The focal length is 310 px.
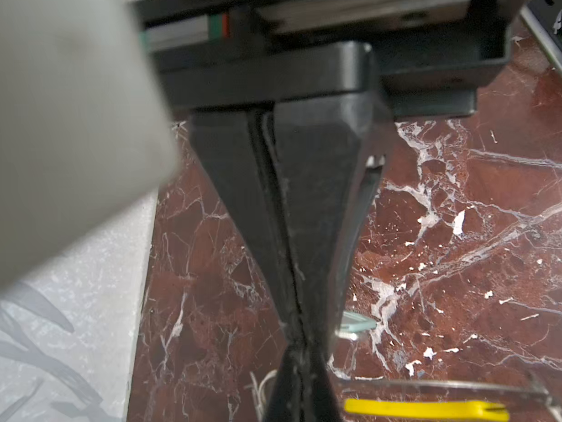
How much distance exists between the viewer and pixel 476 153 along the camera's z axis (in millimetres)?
343

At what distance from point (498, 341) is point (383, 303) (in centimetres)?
11.4

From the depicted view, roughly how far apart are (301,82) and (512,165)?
35.8 cm

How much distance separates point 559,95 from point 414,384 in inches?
13.09

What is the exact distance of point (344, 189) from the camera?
69mm

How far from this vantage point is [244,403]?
1.384ft

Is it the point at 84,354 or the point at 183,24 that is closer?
the point at 183,24

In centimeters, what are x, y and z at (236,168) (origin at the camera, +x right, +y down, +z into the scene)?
(-1.1, -1.0, 7.9)

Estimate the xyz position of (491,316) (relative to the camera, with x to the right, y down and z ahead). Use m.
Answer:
(0.208, 0.095, 0.292)

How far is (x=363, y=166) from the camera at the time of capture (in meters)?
0.070

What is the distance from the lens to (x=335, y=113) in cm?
6.2

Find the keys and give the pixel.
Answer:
(353, 326)

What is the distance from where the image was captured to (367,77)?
6.2 centimetres

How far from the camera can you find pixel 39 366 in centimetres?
50.4

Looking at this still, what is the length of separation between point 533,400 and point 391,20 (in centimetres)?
33.6

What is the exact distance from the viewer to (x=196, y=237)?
0.583 meters

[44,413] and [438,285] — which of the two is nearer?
[438,285]

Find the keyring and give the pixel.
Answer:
(427, 409)

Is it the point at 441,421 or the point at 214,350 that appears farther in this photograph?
the point at 214,350
